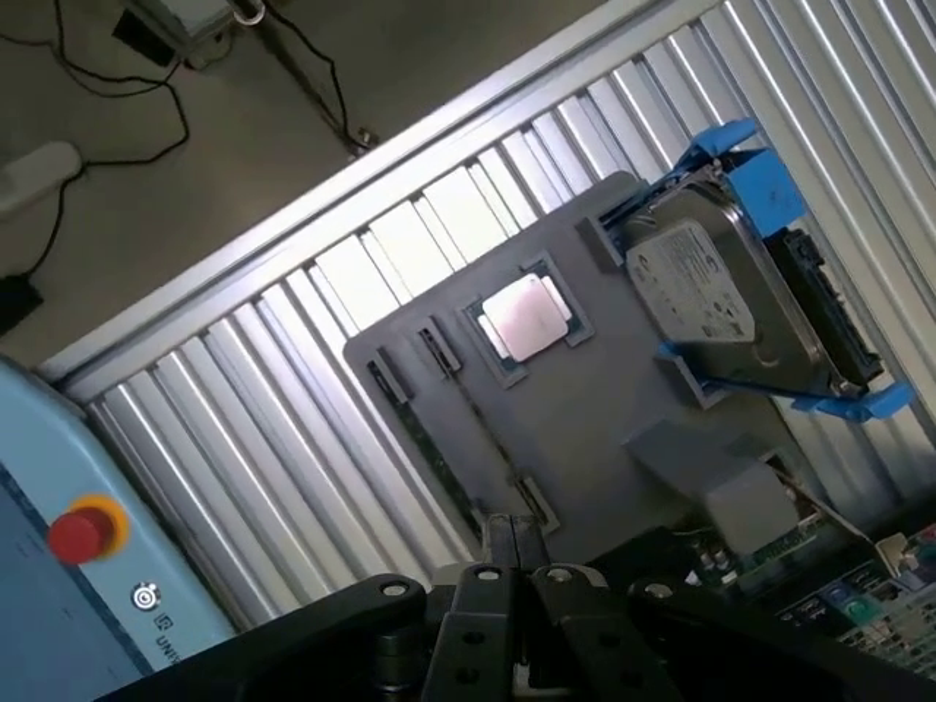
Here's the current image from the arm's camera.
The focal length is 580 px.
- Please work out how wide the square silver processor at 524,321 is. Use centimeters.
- 5.0 cm
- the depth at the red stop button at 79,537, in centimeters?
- 30.9 cm
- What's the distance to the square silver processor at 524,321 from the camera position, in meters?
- 0.338 m
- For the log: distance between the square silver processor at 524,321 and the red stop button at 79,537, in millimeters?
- 273 mm
